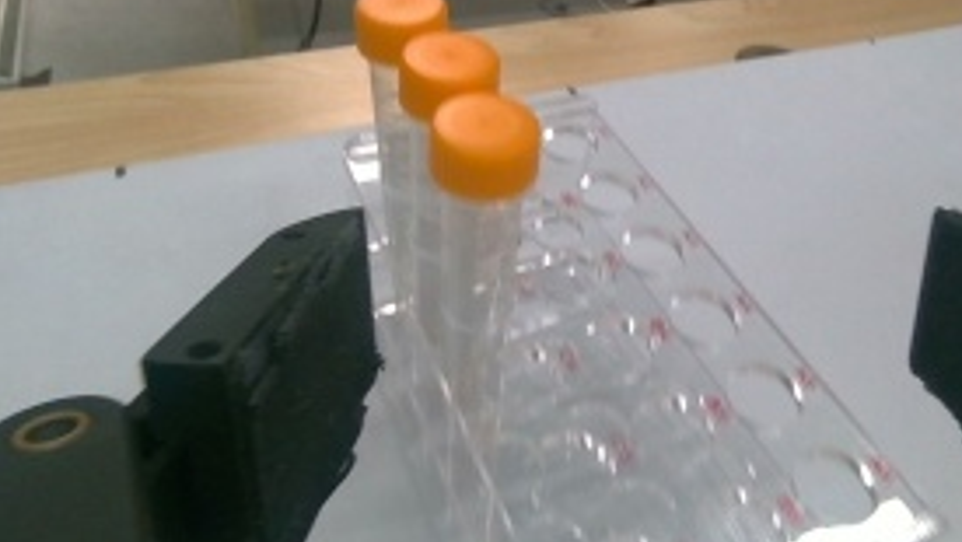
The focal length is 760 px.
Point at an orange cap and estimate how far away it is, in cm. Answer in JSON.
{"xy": [487, 127], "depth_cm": 14.0}
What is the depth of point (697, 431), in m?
0.159
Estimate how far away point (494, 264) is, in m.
0.159
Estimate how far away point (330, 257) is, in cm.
8.5
